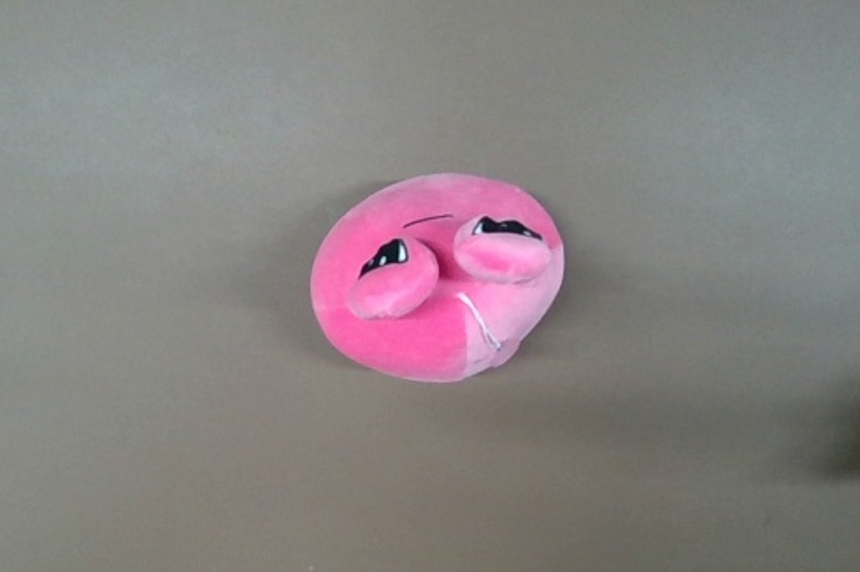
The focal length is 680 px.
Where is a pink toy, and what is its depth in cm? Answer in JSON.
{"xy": [441, 276], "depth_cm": 43.1}
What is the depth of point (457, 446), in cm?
60.4
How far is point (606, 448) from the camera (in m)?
0.601
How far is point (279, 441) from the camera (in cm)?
60.9
